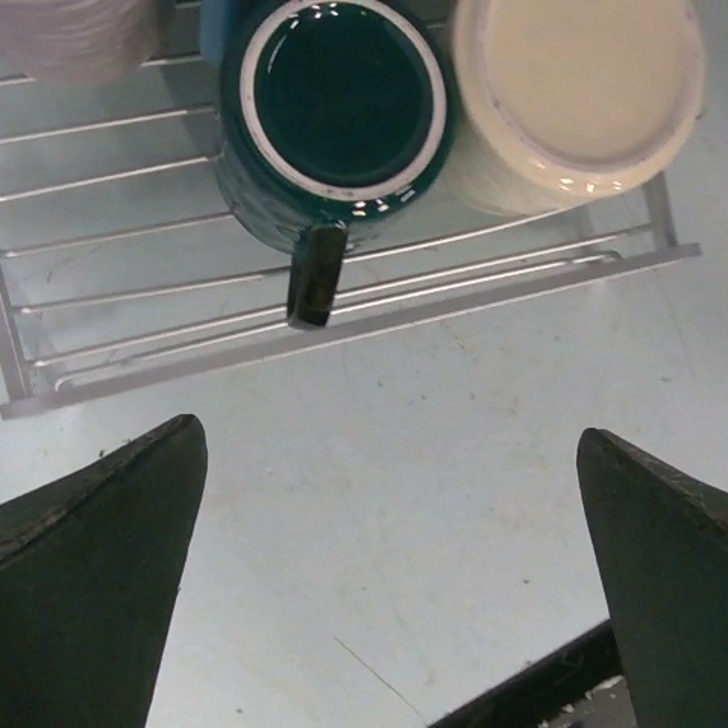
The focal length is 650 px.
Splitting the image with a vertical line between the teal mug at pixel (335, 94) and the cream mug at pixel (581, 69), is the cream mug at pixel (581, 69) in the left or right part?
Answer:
right
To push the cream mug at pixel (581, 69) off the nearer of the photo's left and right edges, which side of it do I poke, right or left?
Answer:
left
